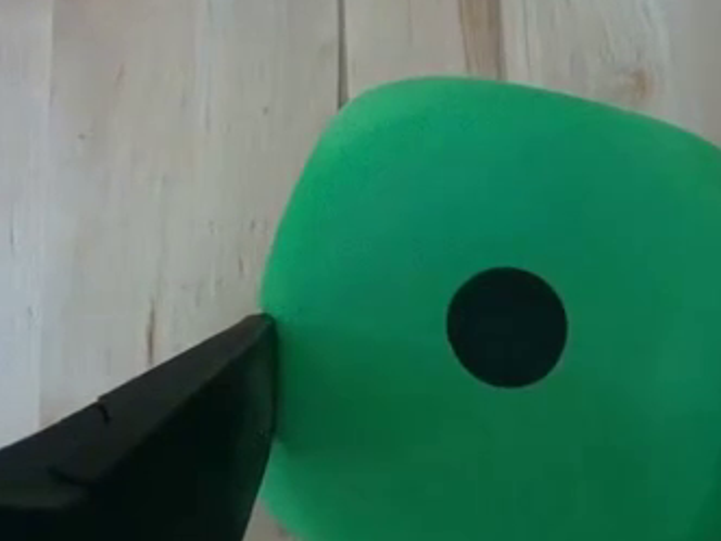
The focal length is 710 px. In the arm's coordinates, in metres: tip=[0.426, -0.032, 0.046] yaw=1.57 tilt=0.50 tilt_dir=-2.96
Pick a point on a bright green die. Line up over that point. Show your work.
Bright green die: pixel (522, 274)
Going straight down, the gripper lands at: (514, 339)
Offset right in the image: about 0.001 m
Offset up in the image: about 0.010 m
Image right, in the arm's axes = (cos(yaw), sin(yaw)) = (cos(1.57), sin(1.57)) = (0.001, 1.000)
Image up, in the arm's axes = (-sin(yaw), cos(yaw)) = (-1.000, 0.001)
Move = offset right * image right + offset up * image up = 0.001 * (0.001, 1.000) + 0.010 * (-1.000, 0.001) = (-0.010, 0.001) m
New position = tip + move = (0.426, -0.032) + (-0.010, 0.001) = (0.416, -0.031) m
Distance to move = sqrt((-0.010)^2 + 0.001^2) = 0.010 m
Lined up to begin with (within 0.02 m)? 0.010 < 0.02, so yes
